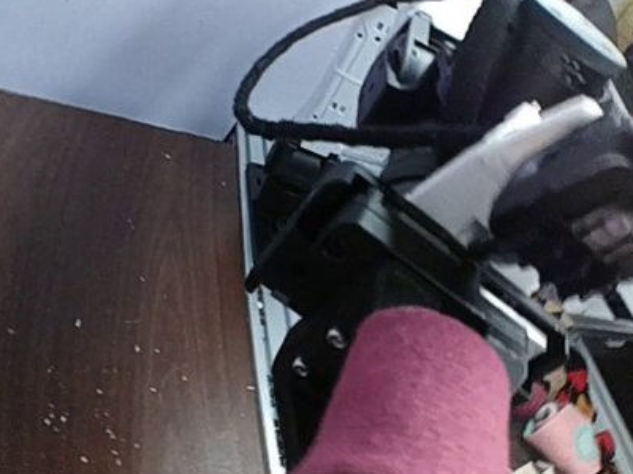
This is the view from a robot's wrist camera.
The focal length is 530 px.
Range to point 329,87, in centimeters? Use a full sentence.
The depth of point 329,87 is 54.8 cm.
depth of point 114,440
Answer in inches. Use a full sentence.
The range from the camera to point 114,440 is 16.7 in.
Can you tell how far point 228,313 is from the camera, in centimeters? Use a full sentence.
The camera is separated from point 228,313 by 58.1 cm.
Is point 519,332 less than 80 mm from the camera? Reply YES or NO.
NO.
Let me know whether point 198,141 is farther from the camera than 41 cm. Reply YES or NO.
YES.
